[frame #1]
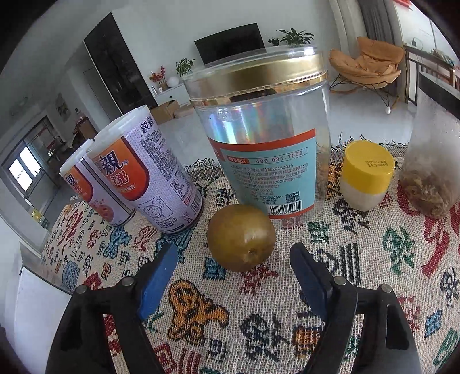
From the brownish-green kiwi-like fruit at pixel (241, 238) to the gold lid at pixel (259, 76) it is nine centimetres.
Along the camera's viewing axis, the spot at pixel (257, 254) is eleven centimetres out.
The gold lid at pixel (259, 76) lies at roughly six centimetres from the camera.
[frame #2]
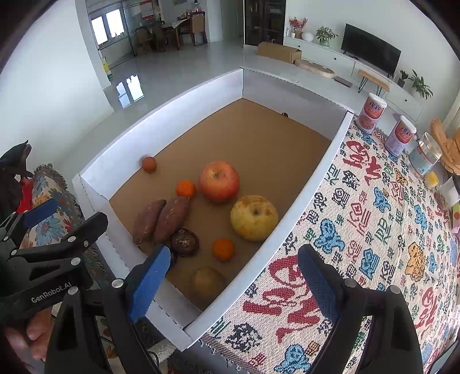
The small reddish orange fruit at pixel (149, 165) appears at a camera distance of thirty centimetres.
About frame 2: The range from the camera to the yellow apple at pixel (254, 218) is twenty-two centimetres.
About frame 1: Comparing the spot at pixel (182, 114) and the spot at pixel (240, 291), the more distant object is the spot at pixel (182, 114).
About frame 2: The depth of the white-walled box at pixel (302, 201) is eighteen centimetres.
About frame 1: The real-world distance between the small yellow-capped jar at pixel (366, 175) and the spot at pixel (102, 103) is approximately four hundred forty-two centimetres.
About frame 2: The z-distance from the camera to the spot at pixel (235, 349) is eighteen centimetres.
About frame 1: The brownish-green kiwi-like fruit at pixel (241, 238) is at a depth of ten centimetres.
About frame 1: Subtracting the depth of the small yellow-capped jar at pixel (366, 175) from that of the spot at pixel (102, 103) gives two hundred fifty-eight centimetres.
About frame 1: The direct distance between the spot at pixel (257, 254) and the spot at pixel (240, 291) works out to four centimetres.
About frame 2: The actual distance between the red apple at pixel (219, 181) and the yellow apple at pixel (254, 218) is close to seven centimetres.
